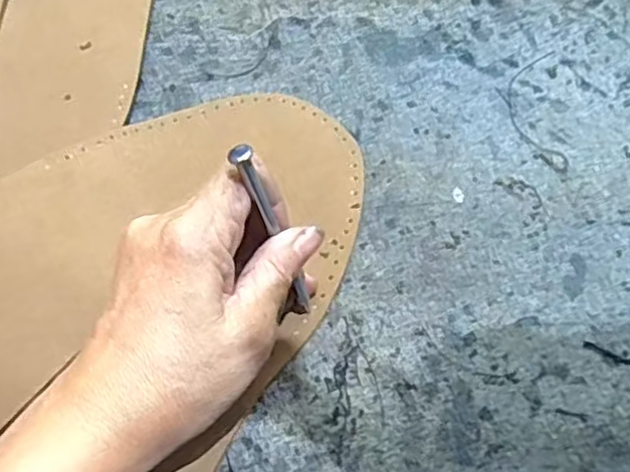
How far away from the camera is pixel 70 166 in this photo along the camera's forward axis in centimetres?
30.1

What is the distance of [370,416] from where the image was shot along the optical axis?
0.276 m

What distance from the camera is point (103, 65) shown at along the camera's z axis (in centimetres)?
34.4

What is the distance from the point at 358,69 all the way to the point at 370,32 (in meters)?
0.031

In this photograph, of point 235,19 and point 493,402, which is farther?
point 235,19

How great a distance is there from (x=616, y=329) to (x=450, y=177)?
0.104m

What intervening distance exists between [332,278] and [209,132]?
0.100m

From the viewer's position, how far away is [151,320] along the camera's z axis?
0.723 feet

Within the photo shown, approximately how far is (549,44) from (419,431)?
0.249 meters

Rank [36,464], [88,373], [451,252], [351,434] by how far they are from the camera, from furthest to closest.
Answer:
[451,252]
[351,434]
[88,373]
[36,464]

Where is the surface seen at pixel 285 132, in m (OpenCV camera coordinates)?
(-0.016, -0.053, 0.343)

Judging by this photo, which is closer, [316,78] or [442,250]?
[442,250]

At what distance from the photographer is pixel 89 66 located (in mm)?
341

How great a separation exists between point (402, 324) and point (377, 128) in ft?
0.366

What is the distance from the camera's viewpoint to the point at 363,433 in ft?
0.890

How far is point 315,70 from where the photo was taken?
1.215ft

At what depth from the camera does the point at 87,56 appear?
0.344 m

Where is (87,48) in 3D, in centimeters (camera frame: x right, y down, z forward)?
(-12.0, -9.8, 34.6)

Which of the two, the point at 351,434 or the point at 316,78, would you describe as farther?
the point at 316,78

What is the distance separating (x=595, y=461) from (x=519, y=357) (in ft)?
0.162

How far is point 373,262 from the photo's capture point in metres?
0.314

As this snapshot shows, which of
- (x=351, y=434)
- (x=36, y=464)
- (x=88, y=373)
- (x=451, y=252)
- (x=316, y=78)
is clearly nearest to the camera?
(x=36, y=464)

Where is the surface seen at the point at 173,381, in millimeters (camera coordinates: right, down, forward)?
(-47, 48, 217)
